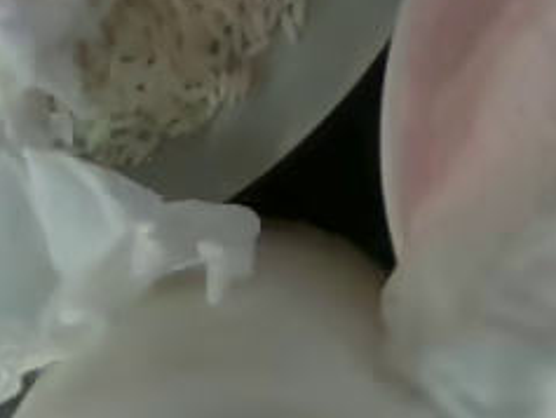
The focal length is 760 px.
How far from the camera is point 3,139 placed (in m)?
0.119

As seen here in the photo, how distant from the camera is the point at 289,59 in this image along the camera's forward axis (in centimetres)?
14.6

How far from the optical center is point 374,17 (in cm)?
14.4

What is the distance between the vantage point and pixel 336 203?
0.497ft

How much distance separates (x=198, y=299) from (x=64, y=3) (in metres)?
0.058

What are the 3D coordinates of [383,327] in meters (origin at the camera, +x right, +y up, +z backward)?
(0.015, -0.017, -0.107)

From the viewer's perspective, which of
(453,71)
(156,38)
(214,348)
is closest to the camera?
(214,348)

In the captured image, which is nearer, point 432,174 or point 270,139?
point 432,174

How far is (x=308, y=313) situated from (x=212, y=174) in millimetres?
53

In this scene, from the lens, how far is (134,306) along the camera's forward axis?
0.341 ft

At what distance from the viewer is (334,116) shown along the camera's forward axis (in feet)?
0.482

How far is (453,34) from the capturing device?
11.7 cm

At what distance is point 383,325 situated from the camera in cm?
10.7

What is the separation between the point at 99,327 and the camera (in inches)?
4.06

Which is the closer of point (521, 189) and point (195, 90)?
point (521, 189)

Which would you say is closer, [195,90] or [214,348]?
[214,348]

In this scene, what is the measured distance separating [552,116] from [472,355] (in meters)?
0.034

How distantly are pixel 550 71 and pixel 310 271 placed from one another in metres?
0.045

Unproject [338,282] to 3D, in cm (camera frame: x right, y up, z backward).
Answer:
(0.9, -1.2, -11.9)

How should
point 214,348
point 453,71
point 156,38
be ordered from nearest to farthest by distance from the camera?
1. point 214,348
2. point 453,71
3. point 156,38

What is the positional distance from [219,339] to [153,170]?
6.3cm

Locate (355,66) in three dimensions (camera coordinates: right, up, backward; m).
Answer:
(0.014, 0.027, -0.146)

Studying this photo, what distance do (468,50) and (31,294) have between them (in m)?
0.075
